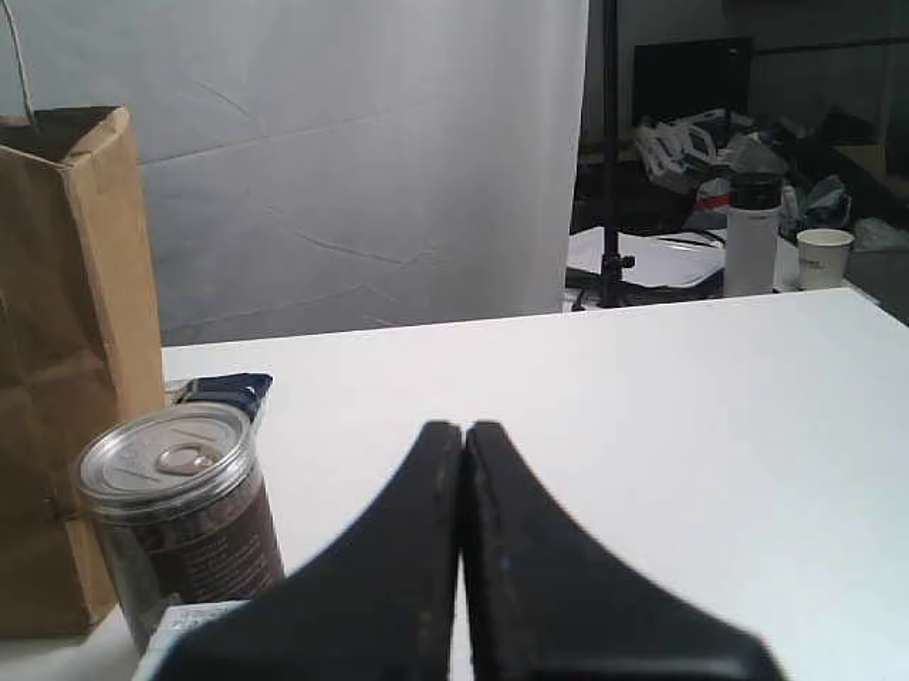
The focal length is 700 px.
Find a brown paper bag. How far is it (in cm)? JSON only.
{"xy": [68, 356], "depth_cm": 35.9}
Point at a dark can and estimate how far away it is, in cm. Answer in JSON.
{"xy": [178, 519], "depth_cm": 27.4}
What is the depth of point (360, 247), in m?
1.042
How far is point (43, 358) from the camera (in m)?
0.353
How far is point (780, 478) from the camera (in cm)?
44.6
